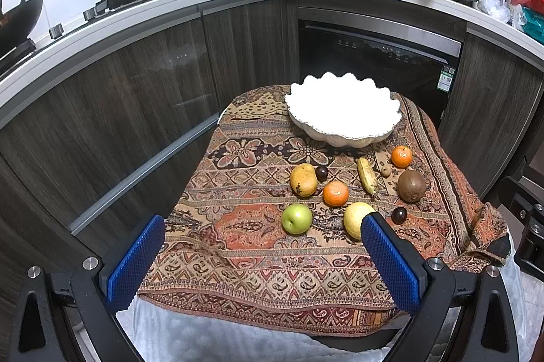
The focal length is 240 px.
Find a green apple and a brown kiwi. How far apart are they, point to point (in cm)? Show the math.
Green apple: pixel (296, 218), depth ≈ 34.4 cm
Brown kiwi: pixel (412, 186), depth ≈ 35.5 cm
Gap across the image ≈ 21.7 cm
Depth gap = 35.5 − 34.4 = 1.1 cm
Distance = √(gap across the image² + depth gap²) = √(21.7² + 1.1²) = 21.7 cm
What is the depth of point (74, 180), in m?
0.43
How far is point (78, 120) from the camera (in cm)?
39.8
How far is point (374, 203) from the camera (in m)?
0.39
